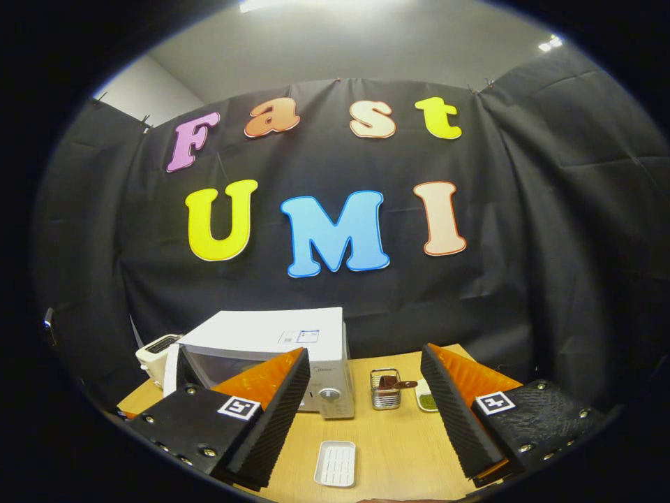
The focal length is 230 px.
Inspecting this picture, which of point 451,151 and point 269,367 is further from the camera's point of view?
point 451,151

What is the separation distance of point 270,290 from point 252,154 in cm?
58.5

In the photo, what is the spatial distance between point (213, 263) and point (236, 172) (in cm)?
39.3

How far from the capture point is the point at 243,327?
1.740ft

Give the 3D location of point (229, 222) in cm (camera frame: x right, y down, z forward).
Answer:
(-39.0, -12.0, 74.7)

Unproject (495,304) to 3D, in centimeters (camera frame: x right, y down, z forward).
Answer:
(62.2, 23.8, 68.3)

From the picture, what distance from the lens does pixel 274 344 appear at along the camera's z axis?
43.6 cm

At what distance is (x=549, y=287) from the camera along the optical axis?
513 millimetres

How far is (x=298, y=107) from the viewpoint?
752 millimetres

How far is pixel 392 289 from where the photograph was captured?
74.4cm

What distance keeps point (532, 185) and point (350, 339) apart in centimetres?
96.3

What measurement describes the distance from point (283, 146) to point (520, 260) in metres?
1.056

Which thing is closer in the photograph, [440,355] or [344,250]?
[440,355]

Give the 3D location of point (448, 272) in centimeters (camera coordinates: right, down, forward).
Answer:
(41.2, 8.5, 73.6)

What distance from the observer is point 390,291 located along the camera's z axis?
74.4cm

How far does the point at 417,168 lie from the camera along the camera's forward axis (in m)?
0.749

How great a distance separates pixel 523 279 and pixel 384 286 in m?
0.576

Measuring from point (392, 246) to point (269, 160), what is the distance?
1.909 feet

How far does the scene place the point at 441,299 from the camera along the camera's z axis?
727 mm

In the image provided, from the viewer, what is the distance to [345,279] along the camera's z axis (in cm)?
75.7

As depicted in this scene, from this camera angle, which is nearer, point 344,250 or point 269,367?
point 269,367
